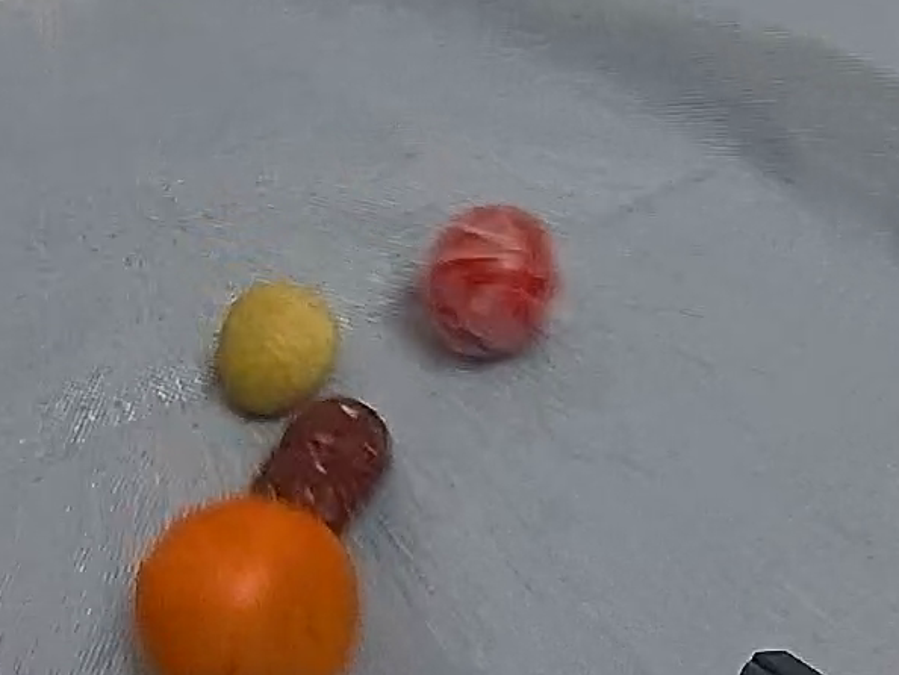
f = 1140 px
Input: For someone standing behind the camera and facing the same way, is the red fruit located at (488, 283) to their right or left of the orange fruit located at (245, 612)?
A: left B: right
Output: B
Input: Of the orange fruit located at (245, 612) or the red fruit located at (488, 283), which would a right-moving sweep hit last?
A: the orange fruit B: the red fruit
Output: B
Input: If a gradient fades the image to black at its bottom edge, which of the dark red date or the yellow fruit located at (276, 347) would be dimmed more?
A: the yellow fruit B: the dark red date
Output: B
